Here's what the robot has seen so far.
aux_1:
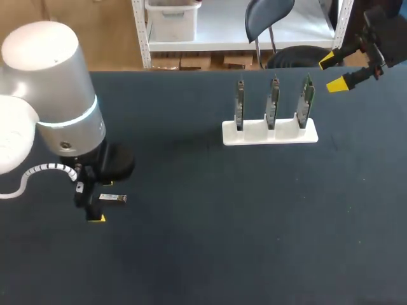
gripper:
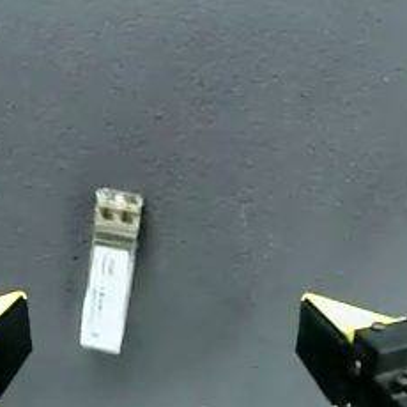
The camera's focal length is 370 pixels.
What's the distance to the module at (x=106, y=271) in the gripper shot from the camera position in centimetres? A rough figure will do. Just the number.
11
